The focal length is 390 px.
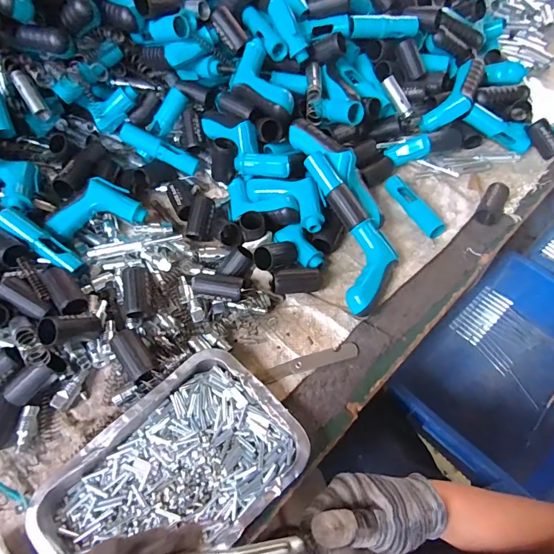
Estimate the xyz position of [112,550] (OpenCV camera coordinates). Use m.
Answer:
(-0.090, 0.152, 0.210)

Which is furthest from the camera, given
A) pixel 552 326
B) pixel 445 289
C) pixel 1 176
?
pixel 552 326

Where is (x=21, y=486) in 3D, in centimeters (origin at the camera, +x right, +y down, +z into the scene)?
(-28.0, 23.4, 43.7)

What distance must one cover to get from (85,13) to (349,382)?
2.122 ft

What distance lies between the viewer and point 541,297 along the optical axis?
29.40 inches

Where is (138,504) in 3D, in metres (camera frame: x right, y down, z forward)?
(-0.146, 0.245, 0.408)

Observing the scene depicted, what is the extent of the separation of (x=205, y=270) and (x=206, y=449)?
0.24 metres

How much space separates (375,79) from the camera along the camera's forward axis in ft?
2.23

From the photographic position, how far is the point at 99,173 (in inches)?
24.61

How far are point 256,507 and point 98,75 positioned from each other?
662 millimetres

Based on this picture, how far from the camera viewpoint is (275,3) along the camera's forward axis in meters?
0.60

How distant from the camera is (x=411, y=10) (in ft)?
2.24

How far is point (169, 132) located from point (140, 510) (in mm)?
566

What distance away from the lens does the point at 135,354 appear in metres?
0.47

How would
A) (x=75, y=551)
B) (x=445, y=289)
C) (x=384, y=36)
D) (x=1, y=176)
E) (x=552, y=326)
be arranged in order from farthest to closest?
(x=552, y=326) > (x=384, y=36) > (x=1, y=176) > (x=445, y=289) > (x=75, y=551)

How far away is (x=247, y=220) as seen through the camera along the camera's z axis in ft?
1.83

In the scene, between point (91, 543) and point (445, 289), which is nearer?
point (91, 543)

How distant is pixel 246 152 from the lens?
61.7 centimetres

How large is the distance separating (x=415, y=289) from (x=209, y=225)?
316mm

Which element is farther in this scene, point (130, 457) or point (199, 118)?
point (199, 118)

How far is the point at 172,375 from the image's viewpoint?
457 mm

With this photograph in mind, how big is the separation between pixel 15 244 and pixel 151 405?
0.959ft

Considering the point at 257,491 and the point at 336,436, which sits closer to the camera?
the point at 257,491
